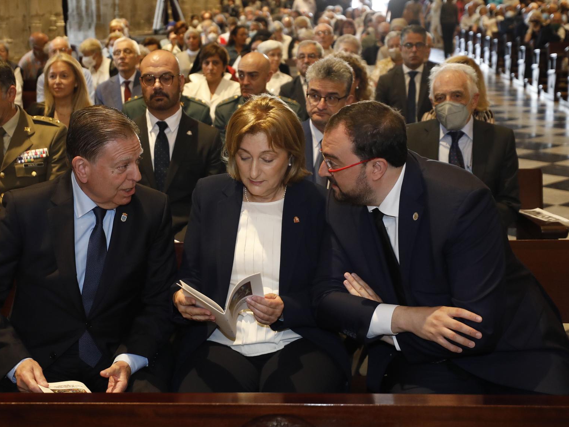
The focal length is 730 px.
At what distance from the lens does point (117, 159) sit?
8.67 ft

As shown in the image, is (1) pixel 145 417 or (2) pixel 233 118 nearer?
(1) pixel 145 417

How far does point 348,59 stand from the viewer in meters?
5.38

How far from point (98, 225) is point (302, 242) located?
79 centimetres

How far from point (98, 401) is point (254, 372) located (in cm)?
86

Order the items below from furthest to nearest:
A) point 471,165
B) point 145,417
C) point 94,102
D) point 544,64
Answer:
point 544,64 → point 94,102 → point 471,165 → point 145,417

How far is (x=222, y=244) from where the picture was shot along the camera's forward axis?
2882mm

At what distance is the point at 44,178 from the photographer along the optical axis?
13.3 ft

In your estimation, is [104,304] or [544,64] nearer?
[104,304]

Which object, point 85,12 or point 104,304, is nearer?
point 104,304

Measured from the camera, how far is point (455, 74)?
4.34m

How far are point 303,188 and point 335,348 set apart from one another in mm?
653

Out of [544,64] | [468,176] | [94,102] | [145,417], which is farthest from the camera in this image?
[544,64]

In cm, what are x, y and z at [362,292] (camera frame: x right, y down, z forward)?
(28, 29, 266)

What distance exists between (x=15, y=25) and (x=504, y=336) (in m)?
10.9

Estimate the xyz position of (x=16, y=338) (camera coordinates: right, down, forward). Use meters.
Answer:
(-0.96, 0.45, 2.61)

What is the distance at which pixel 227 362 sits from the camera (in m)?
2.76

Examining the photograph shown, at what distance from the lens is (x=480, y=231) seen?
98.2 inches

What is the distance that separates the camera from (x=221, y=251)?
287cm

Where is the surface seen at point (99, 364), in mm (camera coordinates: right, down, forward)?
(-701, 572, 2760)

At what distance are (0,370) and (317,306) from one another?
1.15 meters

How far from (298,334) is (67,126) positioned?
3.12 meters

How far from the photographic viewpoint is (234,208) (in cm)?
295
